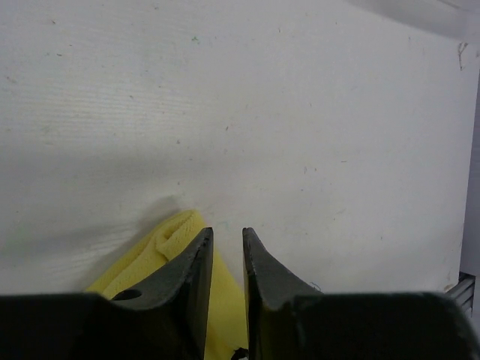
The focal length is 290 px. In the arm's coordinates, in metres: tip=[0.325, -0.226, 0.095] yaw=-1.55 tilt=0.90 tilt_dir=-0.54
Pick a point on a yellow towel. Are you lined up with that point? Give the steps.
Yellow towel: pixel (172, 235)
Going straight down, the gripper lands at: (168, 203)
Offset right in the picture ≈ -0.004 m
Offset up in the picture ≈ -0.019 m
Picture right, in the arm's axes = (cos(yaw), sin(yaw)) = (cos(-1.55), sin(-1.55)) = (0.021, -1.000)
Picture up, in the arm's axes = (-sin(yaw), cos(yaw)) = (1.000, 0.021)
Move = offset right × picture right + offset up × picture up = -0.004 × (0.021, -1.000) + (-0.019) × (1.000, 0.021) = (-0.019, 0.004) m
Goal = tip + move = (0.325, -0.226) + (-0.019, 0.004) = (0.306, -0.222) m
Length of the move = √((-0.019)² + 0.004²) = 0.019 m
Lined up (within 0.02 m)? 0.019 < 0.02, so yes
